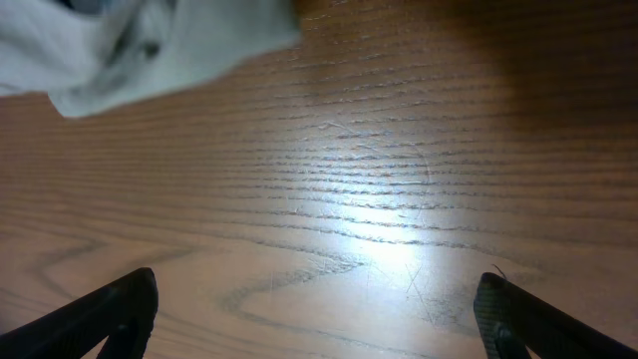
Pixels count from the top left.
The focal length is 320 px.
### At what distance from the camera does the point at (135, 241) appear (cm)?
Estimated at 22.7 centimeters.

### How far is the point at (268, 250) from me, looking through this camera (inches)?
7.6 inches or so.

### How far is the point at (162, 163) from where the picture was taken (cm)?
The camera is 19.1 centimeters from the point at (162, 163).

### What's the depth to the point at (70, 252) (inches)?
Its depth is about 10.1 inches.

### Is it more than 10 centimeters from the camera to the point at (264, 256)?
Yes

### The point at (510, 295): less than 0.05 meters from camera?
No

